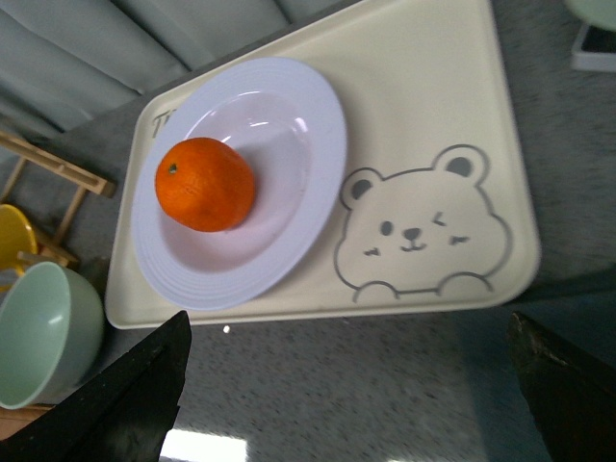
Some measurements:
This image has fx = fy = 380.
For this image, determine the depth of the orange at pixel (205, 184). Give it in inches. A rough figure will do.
11 inches
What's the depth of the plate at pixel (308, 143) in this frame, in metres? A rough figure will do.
0.30 metres
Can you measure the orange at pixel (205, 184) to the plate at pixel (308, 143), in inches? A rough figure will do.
3 inches
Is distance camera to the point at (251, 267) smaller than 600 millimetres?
yes
